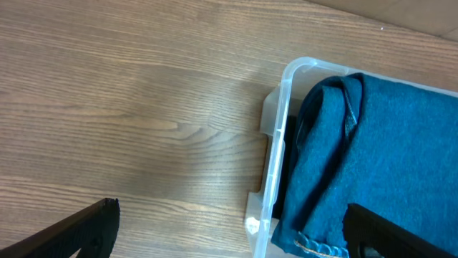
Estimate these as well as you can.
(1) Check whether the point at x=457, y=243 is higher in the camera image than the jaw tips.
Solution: No
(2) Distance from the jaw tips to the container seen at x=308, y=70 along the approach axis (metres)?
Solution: 0.207 metres
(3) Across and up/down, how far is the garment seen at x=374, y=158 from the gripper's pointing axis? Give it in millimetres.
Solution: 174 millimetres to the right / 82 millimetres down
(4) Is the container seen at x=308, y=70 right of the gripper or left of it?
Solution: Right
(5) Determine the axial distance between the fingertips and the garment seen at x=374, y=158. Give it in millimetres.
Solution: 165 millimetres
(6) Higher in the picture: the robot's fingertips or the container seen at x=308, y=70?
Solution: The container seen at x=308, y=70
